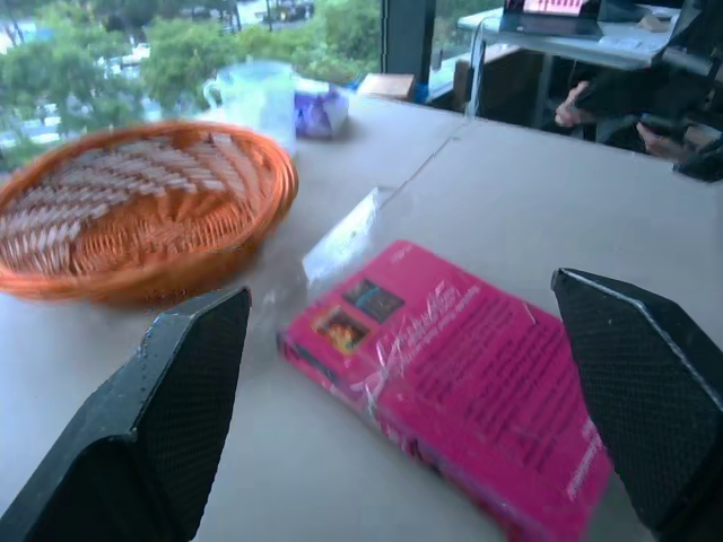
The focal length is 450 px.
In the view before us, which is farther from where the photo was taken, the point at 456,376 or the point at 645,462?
the point at 456,376

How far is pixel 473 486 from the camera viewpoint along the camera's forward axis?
0.759 feet

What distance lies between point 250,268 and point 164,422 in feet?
1.090

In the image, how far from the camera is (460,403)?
267 mm

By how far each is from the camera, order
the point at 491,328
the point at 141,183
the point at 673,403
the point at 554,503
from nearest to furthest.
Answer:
the point at 673,403
the point at 554,503
the point at 491,328
the point at 141,183

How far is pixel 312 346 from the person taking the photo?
29.4 centimetres

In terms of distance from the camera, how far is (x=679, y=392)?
0.063 meters

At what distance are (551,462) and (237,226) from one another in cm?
30.6

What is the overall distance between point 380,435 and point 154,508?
22.2 cm

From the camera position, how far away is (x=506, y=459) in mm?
240

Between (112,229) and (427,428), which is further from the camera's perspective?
(112,229)

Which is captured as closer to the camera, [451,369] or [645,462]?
[645,462]

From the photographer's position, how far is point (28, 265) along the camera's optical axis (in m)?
0.335

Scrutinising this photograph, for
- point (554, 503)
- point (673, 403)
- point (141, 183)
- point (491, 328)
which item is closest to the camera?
point (673, 403)

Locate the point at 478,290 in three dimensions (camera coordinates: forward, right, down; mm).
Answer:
(337, 88, 14)

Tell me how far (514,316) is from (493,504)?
13.4 centimetres

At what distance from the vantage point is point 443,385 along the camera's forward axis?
0.277 metres

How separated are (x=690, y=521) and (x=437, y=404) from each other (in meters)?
0.209

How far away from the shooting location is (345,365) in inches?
11.24

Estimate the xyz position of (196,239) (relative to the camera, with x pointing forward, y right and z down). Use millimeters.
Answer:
(392, -146, -29)

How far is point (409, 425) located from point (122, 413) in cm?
21.6

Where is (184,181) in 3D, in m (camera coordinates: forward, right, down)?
(0.443, -0.176, -0.092)

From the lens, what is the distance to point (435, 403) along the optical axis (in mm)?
267
